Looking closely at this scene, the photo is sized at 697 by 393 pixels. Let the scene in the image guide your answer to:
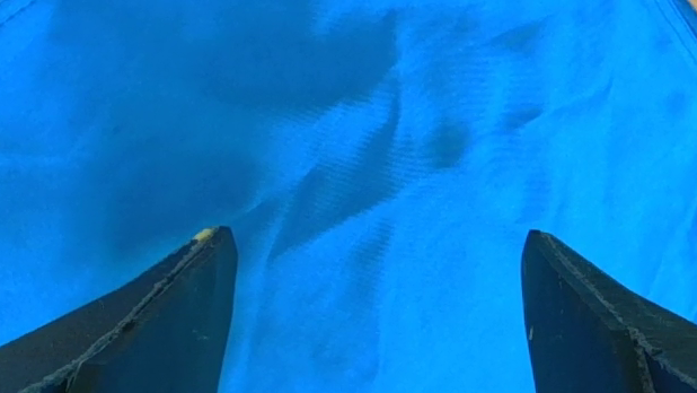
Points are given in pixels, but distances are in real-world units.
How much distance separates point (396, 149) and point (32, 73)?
4.63 inches

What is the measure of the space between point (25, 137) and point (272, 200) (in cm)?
7.7

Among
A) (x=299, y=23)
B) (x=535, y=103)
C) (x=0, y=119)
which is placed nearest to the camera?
(x=0, y=119)

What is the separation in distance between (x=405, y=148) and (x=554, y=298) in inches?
5.39

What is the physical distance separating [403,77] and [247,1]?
0.06 m

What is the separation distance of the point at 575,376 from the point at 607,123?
0.612ft

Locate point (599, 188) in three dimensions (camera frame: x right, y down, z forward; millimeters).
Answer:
(96, -3, 275)

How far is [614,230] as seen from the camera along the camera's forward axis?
27.7 centimetres

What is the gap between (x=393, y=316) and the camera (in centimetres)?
25.4

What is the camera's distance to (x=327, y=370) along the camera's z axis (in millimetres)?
248

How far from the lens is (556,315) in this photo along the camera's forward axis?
0.12 metres

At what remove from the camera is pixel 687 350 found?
86 millimetres

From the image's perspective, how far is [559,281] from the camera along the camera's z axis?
0.12 metres

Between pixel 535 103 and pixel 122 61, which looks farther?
pixel 535 103

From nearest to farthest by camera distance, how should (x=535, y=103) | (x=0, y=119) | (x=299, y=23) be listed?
(x=0, y=119) → (x=299, y=23) → (x=535, y=103)

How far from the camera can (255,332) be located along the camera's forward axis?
0.24 m

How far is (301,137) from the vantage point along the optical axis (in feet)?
0.80

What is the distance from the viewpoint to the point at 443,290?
259 millimetres

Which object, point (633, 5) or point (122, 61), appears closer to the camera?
point (122, 61)

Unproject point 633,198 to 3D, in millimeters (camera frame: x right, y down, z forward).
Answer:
(110, 1, 279)

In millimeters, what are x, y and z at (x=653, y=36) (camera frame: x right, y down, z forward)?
(120, -63, 280)

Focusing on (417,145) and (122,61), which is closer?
(122,61)
